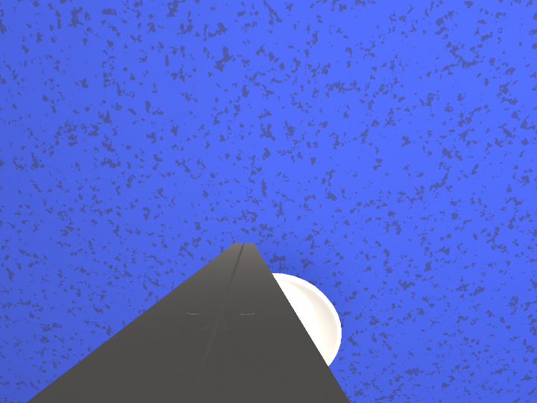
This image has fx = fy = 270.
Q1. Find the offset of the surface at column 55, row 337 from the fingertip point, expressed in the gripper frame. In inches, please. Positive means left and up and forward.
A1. (7, -5, 4)

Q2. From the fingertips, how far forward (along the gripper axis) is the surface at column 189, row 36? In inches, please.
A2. 4

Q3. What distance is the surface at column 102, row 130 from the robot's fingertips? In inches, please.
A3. 6

